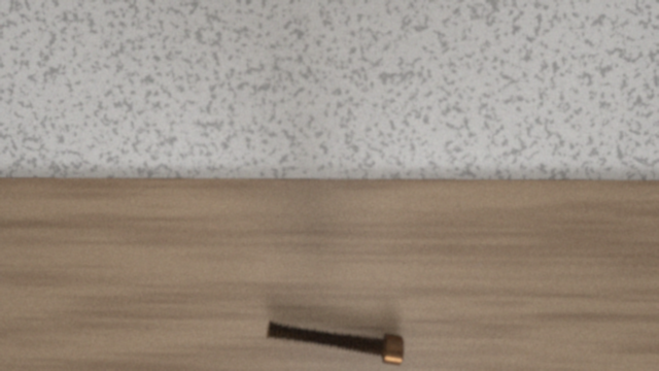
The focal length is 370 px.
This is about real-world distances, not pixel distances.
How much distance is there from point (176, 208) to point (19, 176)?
2.22 inches

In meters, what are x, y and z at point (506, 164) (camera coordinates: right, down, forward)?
(0.058, -0.007, 0.121)

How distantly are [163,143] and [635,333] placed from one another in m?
0.170

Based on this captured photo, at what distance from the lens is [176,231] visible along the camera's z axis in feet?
0.408

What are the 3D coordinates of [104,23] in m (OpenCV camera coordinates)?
(-0.073, -0.053, 0.120)

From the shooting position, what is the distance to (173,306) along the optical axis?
0.418ft

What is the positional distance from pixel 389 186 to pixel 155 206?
0.078 meters

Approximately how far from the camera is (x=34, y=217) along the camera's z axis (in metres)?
0.125

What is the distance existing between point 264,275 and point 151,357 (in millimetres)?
50

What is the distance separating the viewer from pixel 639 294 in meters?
0.122

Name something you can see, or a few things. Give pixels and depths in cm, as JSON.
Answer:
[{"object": "bolt", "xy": [360, 343], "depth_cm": 12.0}]

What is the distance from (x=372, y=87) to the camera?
0.119 m

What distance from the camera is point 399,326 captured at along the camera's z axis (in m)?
0.126

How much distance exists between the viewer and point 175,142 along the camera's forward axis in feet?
0.405

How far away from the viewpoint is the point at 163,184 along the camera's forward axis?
0.123m
